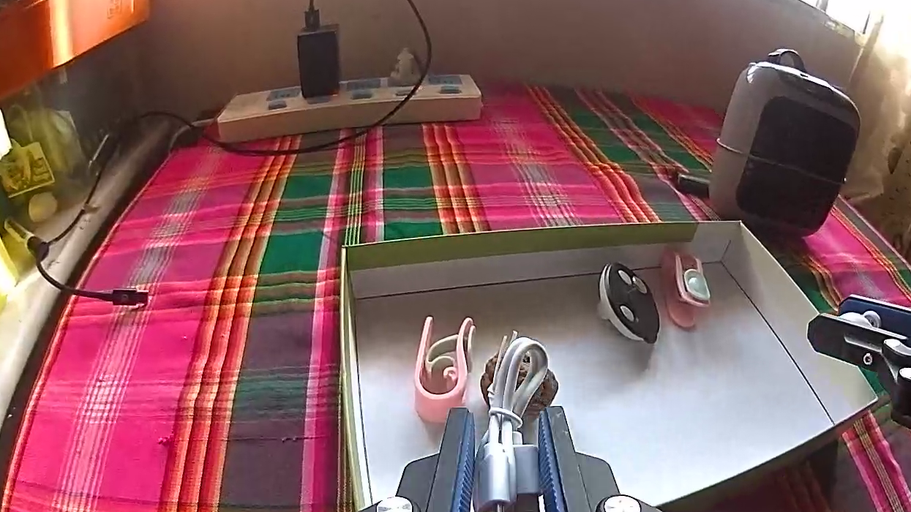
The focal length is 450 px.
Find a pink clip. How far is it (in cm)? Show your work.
Pixel: (440, 366)
Edge pixels: (416, 365), (468, 373)
Apparent size = sqrt((468 - 416)^2 + (373 - 365)^2) = 53 px
Actual size ≈ 2.2 cm
Distance = focal length * actual size / apparent size = 450 * 2.2 / 53 = 18.7 cm
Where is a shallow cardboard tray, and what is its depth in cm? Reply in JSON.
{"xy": [693, 412], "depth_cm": 20.1}
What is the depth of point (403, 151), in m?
0.35
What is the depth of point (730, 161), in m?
0.30
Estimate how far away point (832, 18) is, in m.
0.48
